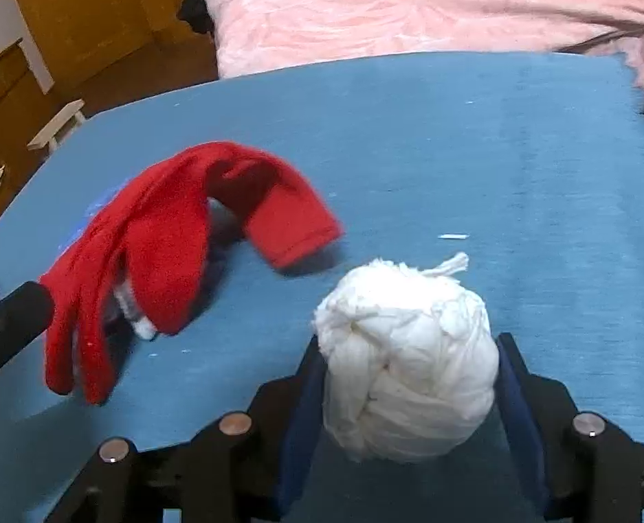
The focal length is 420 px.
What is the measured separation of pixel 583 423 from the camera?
6.7 cm

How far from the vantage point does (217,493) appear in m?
0.063

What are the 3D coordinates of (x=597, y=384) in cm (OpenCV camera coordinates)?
(9.5, 4.6, 12.2)

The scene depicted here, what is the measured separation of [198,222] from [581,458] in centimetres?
15.4

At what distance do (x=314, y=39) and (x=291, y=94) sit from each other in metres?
0.180

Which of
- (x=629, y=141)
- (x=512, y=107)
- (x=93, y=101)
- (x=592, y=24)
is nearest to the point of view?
(x=629, y=141)

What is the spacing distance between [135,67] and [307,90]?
9.628 ft

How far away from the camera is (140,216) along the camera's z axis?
0.160 meters

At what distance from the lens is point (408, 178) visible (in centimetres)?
21.6

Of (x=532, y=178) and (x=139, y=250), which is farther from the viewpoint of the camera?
(x=532, y=178)

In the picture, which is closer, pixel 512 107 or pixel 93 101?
pixel 512 107

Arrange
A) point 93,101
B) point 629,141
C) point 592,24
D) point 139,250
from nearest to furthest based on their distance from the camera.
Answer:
point 139,250
point 629,141
point 592,24
point 93,101

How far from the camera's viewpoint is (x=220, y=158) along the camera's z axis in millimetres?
156

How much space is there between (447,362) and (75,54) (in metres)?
3.821

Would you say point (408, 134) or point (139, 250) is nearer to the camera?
point (139, 250)

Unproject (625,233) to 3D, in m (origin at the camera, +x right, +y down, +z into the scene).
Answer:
(0.137, -0.012, 0.156)

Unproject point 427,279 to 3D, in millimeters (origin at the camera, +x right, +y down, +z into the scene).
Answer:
(28, 5, 111)

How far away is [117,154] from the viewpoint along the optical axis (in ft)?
1.169

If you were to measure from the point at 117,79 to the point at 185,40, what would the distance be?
568 mm

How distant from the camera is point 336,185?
0.229 meters

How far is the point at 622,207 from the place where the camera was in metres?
0.164

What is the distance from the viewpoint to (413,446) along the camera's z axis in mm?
101

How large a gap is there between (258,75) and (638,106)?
12.72 inches
